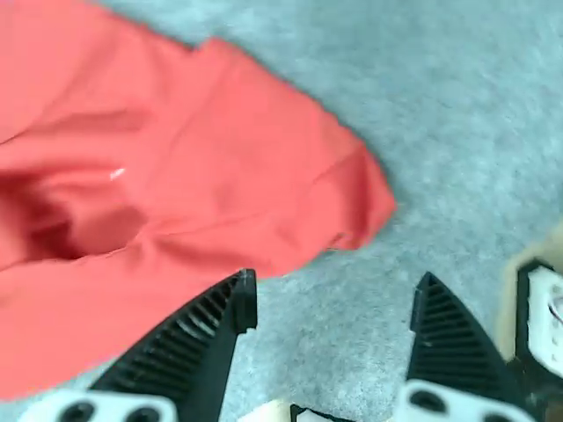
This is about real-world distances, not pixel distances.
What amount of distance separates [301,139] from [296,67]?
0.042m

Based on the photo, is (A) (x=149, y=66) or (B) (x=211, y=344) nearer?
(B) (x=211, y=344)

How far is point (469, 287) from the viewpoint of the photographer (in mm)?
255

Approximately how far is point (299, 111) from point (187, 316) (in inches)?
6.50

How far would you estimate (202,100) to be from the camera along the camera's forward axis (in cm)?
24.1

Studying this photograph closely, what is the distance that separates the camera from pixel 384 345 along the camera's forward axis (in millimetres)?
263

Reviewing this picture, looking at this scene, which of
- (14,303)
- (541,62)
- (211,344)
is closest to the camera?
(211,344)

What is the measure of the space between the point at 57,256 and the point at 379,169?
0.211 meters

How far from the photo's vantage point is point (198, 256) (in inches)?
10.12

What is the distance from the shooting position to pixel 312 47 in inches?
9.18

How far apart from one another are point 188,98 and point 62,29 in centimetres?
8.4

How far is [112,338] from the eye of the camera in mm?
269

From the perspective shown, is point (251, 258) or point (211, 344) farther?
point (251, 258)

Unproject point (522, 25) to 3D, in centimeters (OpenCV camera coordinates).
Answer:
(14.2, -10.4, 22.7)

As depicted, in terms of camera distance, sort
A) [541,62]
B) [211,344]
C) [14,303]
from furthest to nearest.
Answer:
[14,303] → [541,62] → [211,344]

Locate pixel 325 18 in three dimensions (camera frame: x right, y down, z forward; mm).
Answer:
(31, -109, 230)

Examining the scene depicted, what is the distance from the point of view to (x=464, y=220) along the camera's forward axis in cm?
24.8

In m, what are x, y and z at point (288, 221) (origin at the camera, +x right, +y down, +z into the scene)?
(0.011, 0.009, 0.252)

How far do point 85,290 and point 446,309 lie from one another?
23.3 cm

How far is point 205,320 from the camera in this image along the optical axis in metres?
0.105

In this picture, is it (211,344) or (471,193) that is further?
(471,193)

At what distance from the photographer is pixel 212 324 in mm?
104

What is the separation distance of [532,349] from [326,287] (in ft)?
0.451
